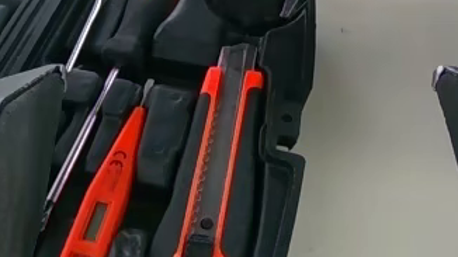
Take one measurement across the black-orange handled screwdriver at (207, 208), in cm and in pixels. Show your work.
Actual size ≈ 3.4 cm
Edge pixels: (172, 197), (251, 223)
Size in pixels = √((251 − 172)² + (223 − 197)²) = 83 px
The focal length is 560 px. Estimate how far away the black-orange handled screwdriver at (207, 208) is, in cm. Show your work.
Depth = focal length × actual size ÷ size in pixels = 560 × 3.4 ÷ 83 = 22.9 cm
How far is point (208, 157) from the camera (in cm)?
24.3
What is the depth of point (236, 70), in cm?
27.6
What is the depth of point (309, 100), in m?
0.296
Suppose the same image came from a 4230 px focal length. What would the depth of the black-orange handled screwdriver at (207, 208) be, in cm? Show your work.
Depth = focal length × actual size ÷ size in pixels = 4230 × 3.4 ÷ 83 = 173.3 cm
